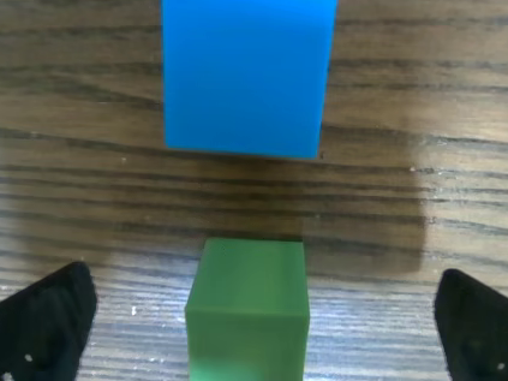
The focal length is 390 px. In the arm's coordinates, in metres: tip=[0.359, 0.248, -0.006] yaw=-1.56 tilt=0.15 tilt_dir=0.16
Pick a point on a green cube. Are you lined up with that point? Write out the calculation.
Green cube: pixel (246, 309)
Going straight down, the gripper lands at: (263, 289)
Offset right in the image ≈ -0.003 m
Offset up in the image ≈ 0.007 m (measured in the arm's xy plane; from this camera angle, the point appears below the landing spot)
Image right, in the arm's axes = (cos(yaw), sin(yaw)) = (cos(-1.56), sin(-1.56)) = (0.011, -1.000)
Image up, in the arm's axes = (-sin(yaw), cos(yaw)) = (1.000, 0.011)
Move = offset right × image right + offset up × image up = -0.003 × (0.011, -1.000) + 0.007 × (1.000, 0.011) = (0.007, 0.003) m
New position = tip + move = (0.359, 0.248) + (0.007, 0.003) = (0.366, 0.251) m
Distance to move = √(0.007² + 0.003²) = 0.008 m
Lined up (within 0.02 m)? 0.008 < 0.02, so yes
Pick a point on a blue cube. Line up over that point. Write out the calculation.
Blue cube: pixel (246, 34)
Going straight down, the gripper lands at: (263, 289)
Offset right in the image ≈ -0.003 m
Offset up in the image ≈ 0.061 m
Image right, in the arm's axes = (cos(yaw), sin(yaw)) = (cos(-1.56), sin(-1.56)) = (0.011, -1.000)
Image up, in the arm's axes = (-sin(yaw), cos(yaw)) = (1.000, 0.011)
Move = offset right × image right + offset up × image up = -0.003 × (0.011, -1.000) + 0.061 × (1.000, 0.011) = (0.061, 0.004) m
New position = tip + move = (0.359, 0.248) + (0.061, 0.004) = (0.420, 0.252) m
Distance to move = √(0.061² + 0.004²) = 0.061 m
Lined up before moving (within 0.02 m)? 0.061 ≥ 0.02, so no
